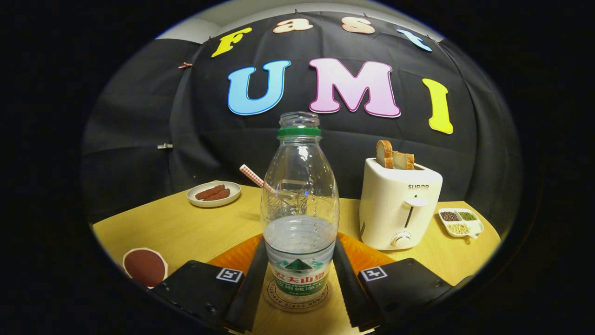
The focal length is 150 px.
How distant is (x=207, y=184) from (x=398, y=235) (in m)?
0.659

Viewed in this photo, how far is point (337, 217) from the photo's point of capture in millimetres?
105

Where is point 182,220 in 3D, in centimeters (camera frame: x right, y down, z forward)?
(-32.6, 14.7, 30.0)

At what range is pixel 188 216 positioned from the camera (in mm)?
330

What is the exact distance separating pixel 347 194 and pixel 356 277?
0.524 m

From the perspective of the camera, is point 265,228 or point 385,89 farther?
point 385,89

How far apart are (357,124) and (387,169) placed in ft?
1.129

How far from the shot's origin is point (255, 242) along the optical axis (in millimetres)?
116

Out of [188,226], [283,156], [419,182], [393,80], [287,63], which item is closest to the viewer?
[283,156]

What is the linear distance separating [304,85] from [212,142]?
555mm

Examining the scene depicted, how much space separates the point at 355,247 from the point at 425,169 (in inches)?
8.79

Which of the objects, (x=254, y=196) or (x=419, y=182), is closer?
(x=419, y=182)

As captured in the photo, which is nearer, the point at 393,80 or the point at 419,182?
the point at 419,182

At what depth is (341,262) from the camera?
86 millimetres

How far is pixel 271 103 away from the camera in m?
0.559

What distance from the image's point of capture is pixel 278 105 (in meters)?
0.554

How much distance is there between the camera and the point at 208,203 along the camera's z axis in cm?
39.0

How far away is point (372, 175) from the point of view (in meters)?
0.244

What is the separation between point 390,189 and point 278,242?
0.170 meters

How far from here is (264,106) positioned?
1.869ft

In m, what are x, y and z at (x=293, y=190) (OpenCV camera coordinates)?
(-0.005, 0.012, 0.092)

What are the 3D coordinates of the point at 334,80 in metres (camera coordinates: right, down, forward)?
(0.125, -0.408, 0.471)

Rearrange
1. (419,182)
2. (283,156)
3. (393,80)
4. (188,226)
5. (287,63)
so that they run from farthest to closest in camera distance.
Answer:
(287,63) > (393,80) > (188,226) > (419,182) > (283,156)
